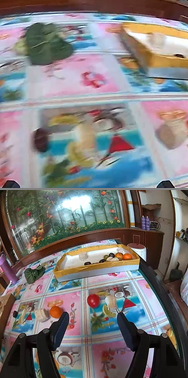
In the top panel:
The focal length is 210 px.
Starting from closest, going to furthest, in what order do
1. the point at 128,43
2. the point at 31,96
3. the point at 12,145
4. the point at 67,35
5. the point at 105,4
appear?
the point at 12,145, the point at 31,96, the point at 128,43, the point at 67,35, the point at 105,4

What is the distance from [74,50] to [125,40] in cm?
11.4

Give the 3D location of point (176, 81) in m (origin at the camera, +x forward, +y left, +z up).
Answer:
(0.367, -0.156, 0.027)

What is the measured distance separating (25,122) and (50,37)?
0.18m

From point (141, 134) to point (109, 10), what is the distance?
3.863ft

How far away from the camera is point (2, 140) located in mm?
223

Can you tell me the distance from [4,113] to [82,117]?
10.7cm

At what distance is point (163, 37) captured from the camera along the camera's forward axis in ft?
1.53

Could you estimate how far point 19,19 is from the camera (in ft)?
1.67

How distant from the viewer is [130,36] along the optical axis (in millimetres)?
407

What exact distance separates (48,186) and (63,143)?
0.06 m

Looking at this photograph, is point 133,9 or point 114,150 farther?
point 133,9

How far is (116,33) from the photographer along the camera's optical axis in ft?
1.65

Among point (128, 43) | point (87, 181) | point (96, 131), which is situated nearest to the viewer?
point (87, 181)

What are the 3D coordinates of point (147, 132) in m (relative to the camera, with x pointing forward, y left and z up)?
(0.256, -0.070, -0.049)

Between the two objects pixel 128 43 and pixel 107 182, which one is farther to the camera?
pixel 128 43

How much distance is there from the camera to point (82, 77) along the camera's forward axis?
33.8cm

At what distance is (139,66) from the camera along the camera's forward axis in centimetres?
39.0

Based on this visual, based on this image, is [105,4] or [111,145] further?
[105,4]

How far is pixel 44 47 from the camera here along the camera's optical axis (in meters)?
0.36

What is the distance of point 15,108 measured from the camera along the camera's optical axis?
0.27m

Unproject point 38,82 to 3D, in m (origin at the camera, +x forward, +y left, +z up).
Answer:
(0.319, 0.088, 0.020)

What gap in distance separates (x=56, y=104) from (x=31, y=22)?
31.4 centimetres
